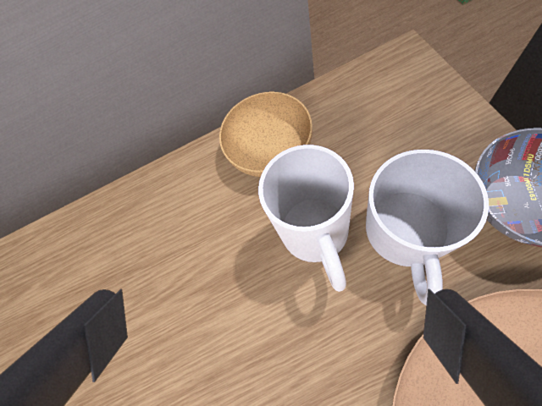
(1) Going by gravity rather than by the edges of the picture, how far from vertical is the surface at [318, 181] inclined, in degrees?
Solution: 0 deg
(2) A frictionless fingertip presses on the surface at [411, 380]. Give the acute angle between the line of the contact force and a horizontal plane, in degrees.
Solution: 58 deg
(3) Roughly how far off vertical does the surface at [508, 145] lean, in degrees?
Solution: 20 deg
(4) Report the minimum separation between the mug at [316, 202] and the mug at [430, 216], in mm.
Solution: 13 mm
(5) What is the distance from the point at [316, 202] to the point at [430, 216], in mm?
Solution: 107 mm
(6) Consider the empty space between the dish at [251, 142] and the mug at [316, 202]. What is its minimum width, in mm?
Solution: 27 mm
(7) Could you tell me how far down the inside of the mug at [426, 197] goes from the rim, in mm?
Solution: 71 mm
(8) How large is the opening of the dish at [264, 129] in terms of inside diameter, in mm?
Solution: 95 mm
